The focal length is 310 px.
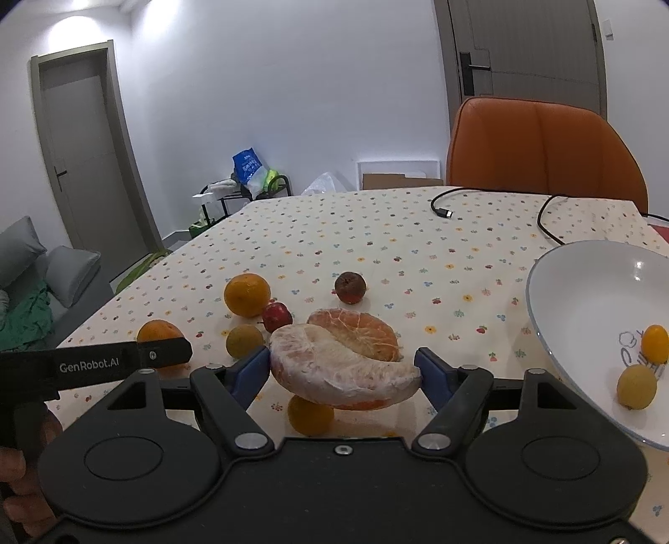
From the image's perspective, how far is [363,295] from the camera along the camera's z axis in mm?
252

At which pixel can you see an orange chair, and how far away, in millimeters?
(544, 147), 502 millimeters

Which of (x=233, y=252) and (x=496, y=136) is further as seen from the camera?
(x=496, y=136)

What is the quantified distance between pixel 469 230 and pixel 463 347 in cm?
18.8

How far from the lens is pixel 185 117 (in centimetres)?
188.3

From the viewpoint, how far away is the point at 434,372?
110 mm

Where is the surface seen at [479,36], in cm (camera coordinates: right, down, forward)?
(66.5, -117.6, 108.1)

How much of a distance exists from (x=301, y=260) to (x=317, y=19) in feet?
5.550

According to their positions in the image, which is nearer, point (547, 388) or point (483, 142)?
point (547, 388)

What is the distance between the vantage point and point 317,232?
39.3 cm

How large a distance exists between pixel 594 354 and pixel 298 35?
190.9 cm

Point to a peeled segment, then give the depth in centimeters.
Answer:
[343,368], 11.5 centimeters

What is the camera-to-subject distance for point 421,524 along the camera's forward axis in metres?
0.035

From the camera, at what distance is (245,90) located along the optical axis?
5.400 feet

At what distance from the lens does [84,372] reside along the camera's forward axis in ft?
0.346

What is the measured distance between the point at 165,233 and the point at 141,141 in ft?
2.895

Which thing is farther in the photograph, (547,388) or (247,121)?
(247,121)

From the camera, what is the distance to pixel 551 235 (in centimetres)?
28.4

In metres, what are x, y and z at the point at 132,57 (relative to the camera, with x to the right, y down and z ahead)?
(-1.793, -1.859, 1.678)
